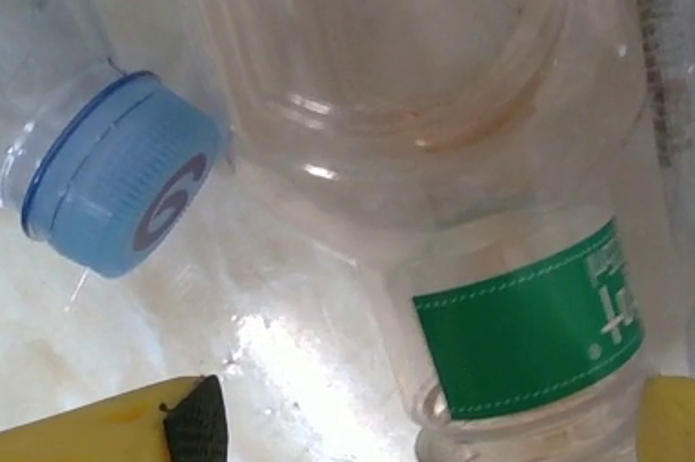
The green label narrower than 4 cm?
yes

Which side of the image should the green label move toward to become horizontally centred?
left

